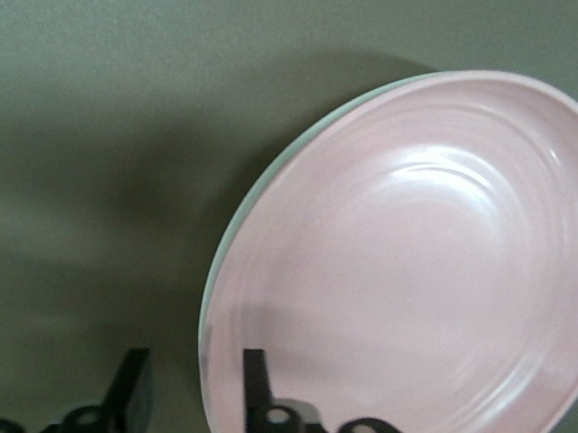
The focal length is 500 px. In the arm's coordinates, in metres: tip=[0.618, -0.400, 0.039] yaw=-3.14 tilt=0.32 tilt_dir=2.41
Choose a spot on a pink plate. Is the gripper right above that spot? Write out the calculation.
Pink plate: pixel (424, 264)
Where the gripper would land: (177, 316)
Offset right in the image: about 0.104 m
Offset up in the image: about 0.014 m
Image right, in the arm's axes = (cos(yaw), sin(yaw)) = (cos(-3.14), sin(-3.14)) = (-1.000, -0.002)
Image up, in the arm's axes = (-sin(yaw), cos(yaw)) = (0.002, -1.000)
Move = offset right * image right + offset up * image up = 0.104 * (-1.000, -0.002) + 0.014 * (0.002, -1.000) = (-0.104, -0.014) m
Goal = tip + move = (0.618, -0.400) + (-0.104, -0.014) = (0.514, -0.414) m
Length of the move = sqrt((-0.104)^2 + (-0.014)^2) = 0.105 m
Lined up (within 0.02 m)? 0.105 >= 0.02, so no
